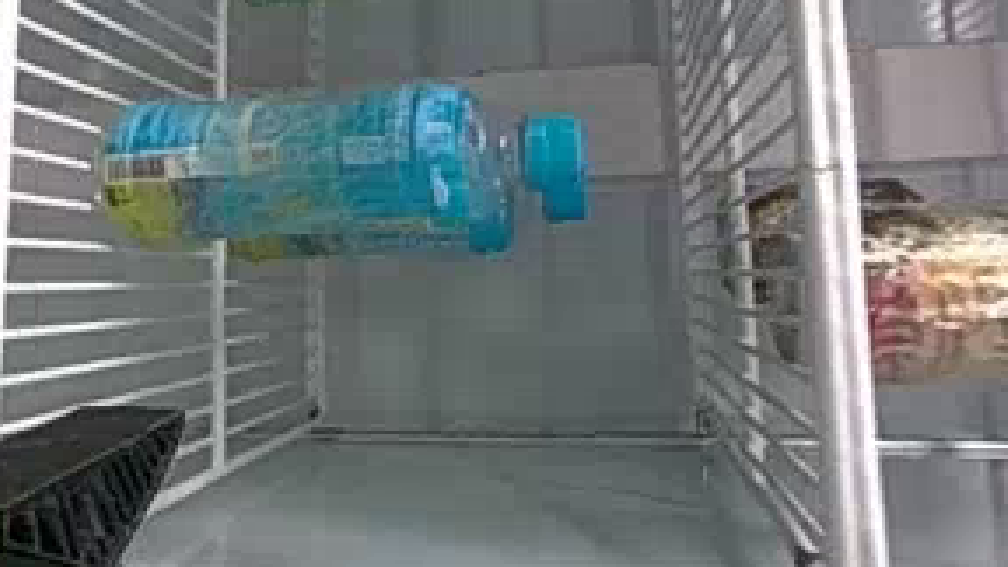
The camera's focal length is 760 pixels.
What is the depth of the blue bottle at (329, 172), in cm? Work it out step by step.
Real size ≈ 20.0 cm
Edge pixels: (106, 179), (581, 165)
Apparent size = sqrt((581 - 106)^2 + (179 - 165)^2) = 475 px
Distance = focal length * real size / apparent size = 760 * 20.0 / 475 = 32.0 cm
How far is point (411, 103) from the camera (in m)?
0.308
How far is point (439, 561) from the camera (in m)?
0.308
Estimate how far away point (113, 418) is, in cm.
15.7
